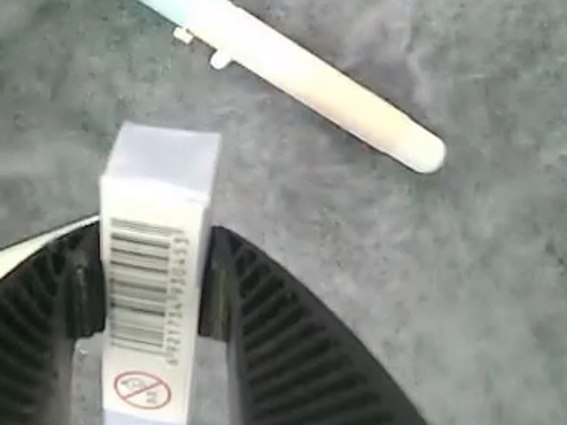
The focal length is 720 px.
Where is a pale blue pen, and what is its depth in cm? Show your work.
Position in the image: (205, 16)
Endpoints: (214, 66), (247, 15)
Size in pixels = sqrt((247 - 214)**2 + (66 - 15)**2) = 61 px
True size ~ 1.7 cm
Depth = focal length * true size / size in pixels = 720 * 1.7 / 61 = 20.1 cm
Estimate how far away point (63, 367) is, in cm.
10.2
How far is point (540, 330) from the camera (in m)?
0.22
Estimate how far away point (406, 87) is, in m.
0.20
